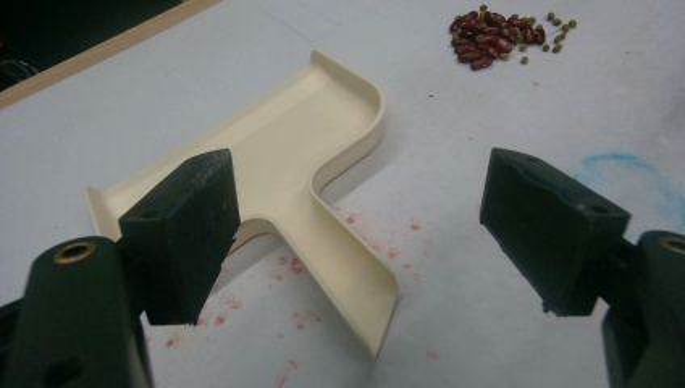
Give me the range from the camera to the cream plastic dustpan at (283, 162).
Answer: 0.214 meters.
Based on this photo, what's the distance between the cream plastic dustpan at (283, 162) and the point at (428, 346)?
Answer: 0.130 meters.
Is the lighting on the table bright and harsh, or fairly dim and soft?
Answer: Fairly dim and soft
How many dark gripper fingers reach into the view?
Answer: Two
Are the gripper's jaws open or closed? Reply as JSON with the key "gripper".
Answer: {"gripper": "open"}
